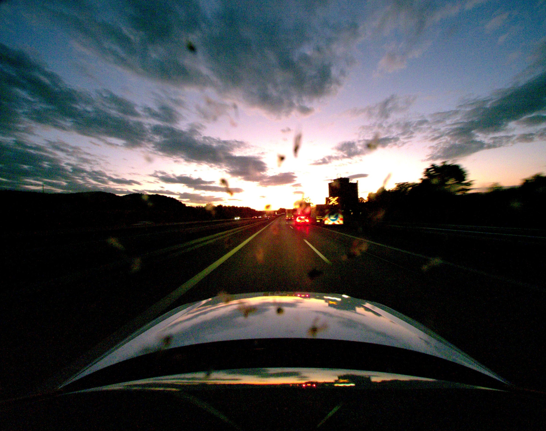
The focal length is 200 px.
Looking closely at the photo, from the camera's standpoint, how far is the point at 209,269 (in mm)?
5909

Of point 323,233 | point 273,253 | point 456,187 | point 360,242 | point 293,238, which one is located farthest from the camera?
point 456,187

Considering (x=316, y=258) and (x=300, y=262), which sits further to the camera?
(x=316, y=258)

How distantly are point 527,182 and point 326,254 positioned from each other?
6519cm

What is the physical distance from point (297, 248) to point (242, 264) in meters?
3.59

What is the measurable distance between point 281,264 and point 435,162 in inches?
2088

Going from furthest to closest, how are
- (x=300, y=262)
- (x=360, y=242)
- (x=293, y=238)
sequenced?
(x=293, y=238) → (x=360, y=242) → (x=300, y=262)

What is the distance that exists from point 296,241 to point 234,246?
3896 millimetres

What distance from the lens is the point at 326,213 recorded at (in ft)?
89.5

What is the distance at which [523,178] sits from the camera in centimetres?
4609

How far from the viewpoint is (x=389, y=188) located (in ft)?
246

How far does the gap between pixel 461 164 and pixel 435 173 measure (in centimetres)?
446

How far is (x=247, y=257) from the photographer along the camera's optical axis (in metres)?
7.65

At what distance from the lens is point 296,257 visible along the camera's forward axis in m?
7.48

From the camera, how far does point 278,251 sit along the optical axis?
347 inches

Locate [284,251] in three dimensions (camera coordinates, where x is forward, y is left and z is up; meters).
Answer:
(8.87, -0.34, -1.58)

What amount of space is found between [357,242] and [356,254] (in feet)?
12.5

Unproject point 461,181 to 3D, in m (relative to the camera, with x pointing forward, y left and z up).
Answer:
(38.34, -34.56, 6.06)

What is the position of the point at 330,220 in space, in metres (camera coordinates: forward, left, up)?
(27.23, -7.18, -0.82)

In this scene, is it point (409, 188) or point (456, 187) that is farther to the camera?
point (409, 188)

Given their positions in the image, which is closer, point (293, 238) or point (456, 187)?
point (293, 238)

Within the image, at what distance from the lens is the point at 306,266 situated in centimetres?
601

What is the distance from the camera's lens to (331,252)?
27.9ft
